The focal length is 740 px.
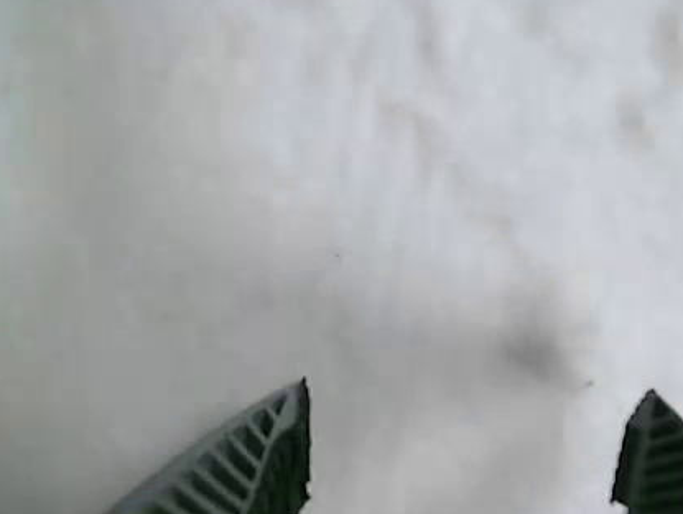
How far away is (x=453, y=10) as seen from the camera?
0.140 meters

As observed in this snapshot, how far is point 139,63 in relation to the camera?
0.157 metres

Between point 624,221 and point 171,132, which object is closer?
point 624,221

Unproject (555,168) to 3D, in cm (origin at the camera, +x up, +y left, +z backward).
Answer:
(1.6, -3.9, -13.6)

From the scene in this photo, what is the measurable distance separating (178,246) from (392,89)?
0.178 ft

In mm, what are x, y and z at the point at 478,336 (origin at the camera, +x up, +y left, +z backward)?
(-15, -26, -139)

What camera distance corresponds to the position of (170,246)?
0.156 meters

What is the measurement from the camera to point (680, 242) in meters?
0.130

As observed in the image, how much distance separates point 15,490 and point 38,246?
0.178 ft

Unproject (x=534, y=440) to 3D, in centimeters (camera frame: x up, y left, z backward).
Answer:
(-3.4, -3.6, -13.7)

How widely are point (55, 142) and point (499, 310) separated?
0.100 meters

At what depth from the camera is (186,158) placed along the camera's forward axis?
0.154 metres

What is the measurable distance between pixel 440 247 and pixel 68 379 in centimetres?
8.5

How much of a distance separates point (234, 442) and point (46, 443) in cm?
7.4

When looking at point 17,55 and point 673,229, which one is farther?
point 17,55

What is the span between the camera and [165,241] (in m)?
0.156

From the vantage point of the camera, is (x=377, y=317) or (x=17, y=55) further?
(x=17, y=55)

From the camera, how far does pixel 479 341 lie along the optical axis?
0.139 meters

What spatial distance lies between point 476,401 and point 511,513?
0.071ft

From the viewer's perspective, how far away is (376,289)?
14.4 centimetres

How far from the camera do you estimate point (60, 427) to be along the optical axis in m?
0.162
